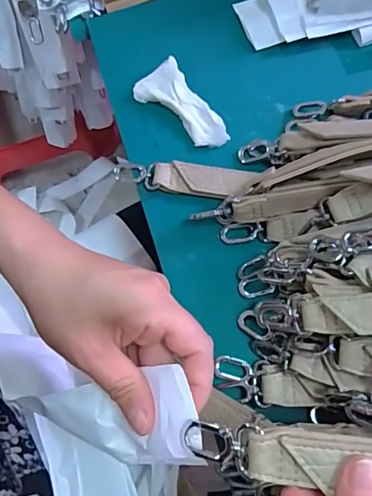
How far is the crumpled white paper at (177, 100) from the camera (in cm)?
39.7
